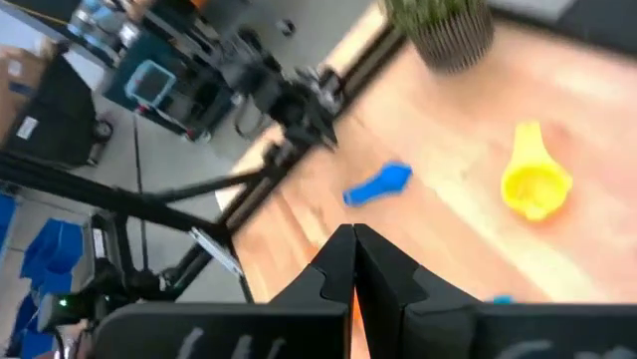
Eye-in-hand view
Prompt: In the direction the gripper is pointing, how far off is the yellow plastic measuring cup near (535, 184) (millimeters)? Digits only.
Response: 294

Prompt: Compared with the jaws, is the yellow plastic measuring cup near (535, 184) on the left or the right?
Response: right

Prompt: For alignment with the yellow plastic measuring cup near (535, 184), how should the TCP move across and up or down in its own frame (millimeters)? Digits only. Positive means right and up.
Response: [272, -95]

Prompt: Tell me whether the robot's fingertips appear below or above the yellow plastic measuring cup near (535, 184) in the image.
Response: below

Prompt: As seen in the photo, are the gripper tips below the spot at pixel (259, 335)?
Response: no

